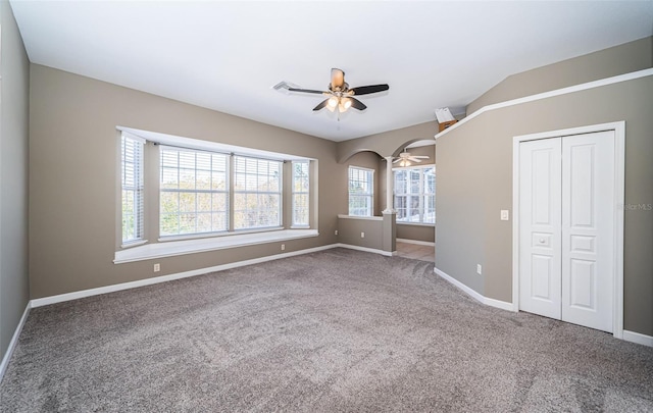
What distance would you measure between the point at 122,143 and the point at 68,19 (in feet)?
6.21

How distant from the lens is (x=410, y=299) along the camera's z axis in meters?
3.46

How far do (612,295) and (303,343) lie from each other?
306 centimetres

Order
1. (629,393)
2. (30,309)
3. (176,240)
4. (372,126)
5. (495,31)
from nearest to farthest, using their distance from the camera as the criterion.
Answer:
(629,393) < (495,31) < (30,309) < (176,240) < (372,126)

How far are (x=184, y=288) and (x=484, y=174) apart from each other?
14.8 feet

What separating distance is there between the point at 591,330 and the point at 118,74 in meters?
6.19

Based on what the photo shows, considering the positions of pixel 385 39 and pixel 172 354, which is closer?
pixel 172 354

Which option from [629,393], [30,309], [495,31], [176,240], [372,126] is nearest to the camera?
[629,393]

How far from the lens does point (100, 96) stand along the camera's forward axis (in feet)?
11.5

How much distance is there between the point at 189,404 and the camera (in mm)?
1658

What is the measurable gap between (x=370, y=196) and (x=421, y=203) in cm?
166

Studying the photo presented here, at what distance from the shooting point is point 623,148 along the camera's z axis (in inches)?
96.1

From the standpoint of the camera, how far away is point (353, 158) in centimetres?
801

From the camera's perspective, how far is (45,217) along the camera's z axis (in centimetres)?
315

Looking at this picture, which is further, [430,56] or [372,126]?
[372,126]

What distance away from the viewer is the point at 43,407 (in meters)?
1.63

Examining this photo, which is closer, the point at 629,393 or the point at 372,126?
the point at 629,393

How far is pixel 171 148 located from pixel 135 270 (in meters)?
2.18

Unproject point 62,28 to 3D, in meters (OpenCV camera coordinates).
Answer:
(-2.54, -1.72, 2.49)

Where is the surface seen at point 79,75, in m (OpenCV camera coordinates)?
(-3.22, -1.70, 3.35)

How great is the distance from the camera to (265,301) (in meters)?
3.36

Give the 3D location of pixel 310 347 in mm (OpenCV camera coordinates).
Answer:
(-142, 1265, 2316)

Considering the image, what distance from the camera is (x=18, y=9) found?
7.36 ft
